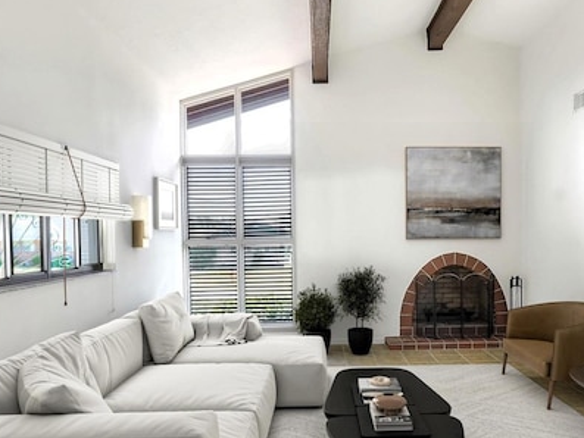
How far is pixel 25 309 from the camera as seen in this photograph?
119 inches

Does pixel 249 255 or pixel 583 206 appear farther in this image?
pixel 249 255

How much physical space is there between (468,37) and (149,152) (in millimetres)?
3960

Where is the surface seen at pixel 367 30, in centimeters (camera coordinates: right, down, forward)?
(84, -208, 570)

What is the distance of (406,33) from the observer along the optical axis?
19.9 feet

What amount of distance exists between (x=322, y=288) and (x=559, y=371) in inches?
118

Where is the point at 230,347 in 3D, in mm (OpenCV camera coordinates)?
(-483, 1024, 4022)

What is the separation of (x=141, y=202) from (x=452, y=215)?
3.53m

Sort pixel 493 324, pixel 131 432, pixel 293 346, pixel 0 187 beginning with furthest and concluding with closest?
pixel 493 324
pixel 293 346
pixel 0 187
pixel 131 432

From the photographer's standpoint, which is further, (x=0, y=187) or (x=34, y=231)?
(x=34, y=231)

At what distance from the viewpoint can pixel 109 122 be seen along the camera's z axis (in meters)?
4.27

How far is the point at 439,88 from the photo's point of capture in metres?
6.11

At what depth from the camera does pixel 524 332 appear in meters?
4.40

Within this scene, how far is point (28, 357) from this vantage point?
7.60 feet

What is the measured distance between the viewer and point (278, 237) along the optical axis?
6.33 metres

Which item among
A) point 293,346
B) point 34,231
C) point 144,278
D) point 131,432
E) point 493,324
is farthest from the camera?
point 493,324

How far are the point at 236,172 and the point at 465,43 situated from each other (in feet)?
10.5

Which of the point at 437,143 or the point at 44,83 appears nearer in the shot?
the point at 44,83

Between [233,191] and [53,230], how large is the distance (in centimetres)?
306

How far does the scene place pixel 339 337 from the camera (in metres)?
6.05

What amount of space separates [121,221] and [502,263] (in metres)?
4.31

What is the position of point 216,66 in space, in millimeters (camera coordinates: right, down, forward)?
(-789, -1622, 5628)

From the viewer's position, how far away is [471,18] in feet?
18.5
